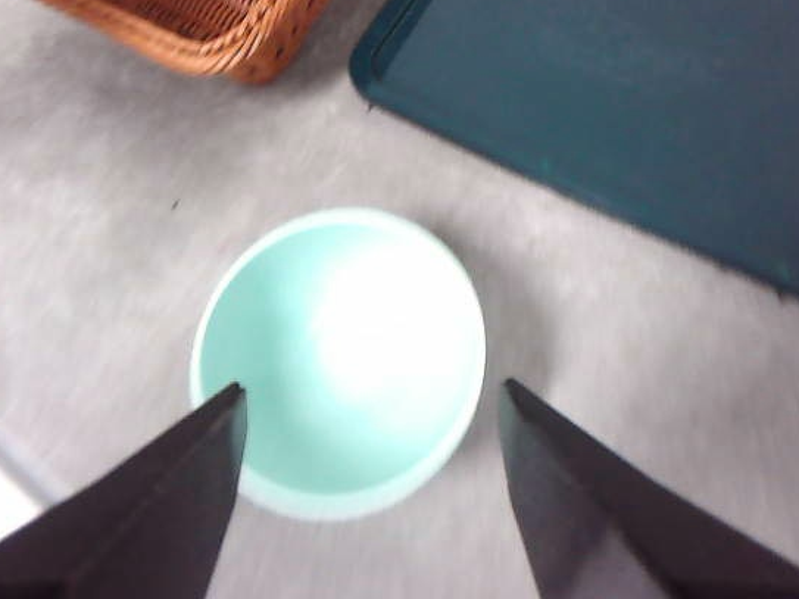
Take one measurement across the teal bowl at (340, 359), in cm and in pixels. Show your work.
Physical span ≈ 12.2 cm
Edge pixels: (270, 231), (413, 490)
Span in pixels = √((413 − 270)² + (490 − 231)²) = 296 px
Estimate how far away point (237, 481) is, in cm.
11.4
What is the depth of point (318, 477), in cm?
26.6
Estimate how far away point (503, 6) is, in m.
0.36
